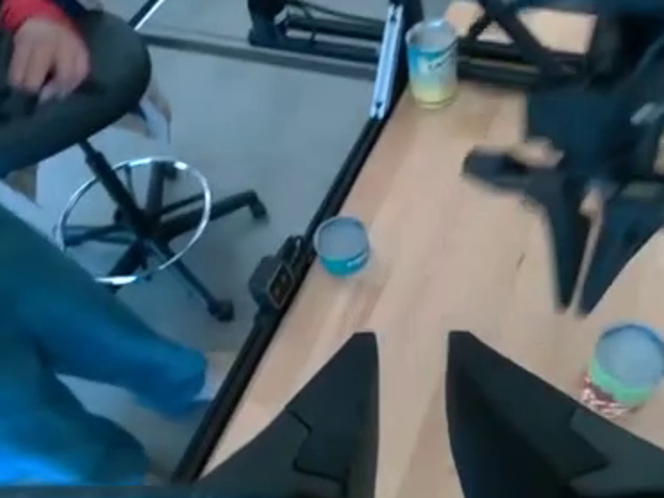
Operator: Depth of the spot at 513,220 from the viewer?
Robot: It's 69.5 centimetres away.
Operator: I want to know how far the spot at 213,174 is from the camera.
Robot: 199.5 centimetres.
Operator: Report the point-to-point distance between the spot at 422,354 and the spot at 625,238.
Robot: The distance is about 30.6 centimetres.
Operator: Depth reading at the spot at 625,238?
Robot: 34.4 centimetres from the camera.
